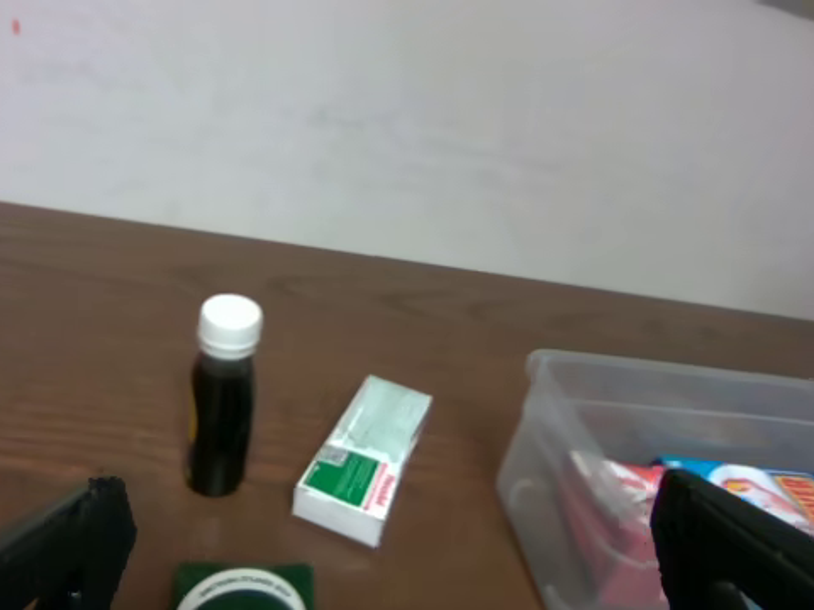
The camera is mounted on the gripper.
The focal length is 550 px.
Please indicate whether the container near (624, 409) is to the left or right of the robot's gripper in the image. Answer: Right
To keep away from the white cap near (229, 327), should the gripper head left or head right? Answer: Right
